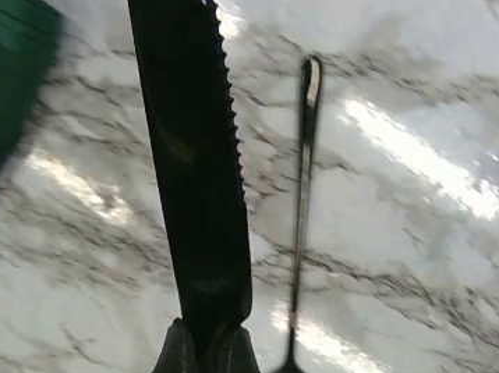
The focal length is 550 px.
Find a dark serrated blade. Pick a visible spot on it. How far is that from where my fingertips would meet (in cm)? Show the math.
Where the fingertips would meet: at (215, 341), depth: about 14.9 cm
Dark serrated blade: at (186, 88), depth: about 10.8 cm
Ahead = object depth - fingertip depth = 10.8 - 14.9 = -4.1 cm
Right of the fingertips: about -0.4 cm
Down from the fingertips: about -5.5 cm
Distance = sqrt(ahead^2 + right^2 + down^2) = sqrt((-4.1)^2 + (-0.4)^2 + (-5.5)^2) = 6.9 cm
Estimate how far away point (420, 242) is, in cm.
27.0
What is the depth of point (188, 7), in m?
0.100
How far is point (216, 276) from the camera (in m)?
0.131
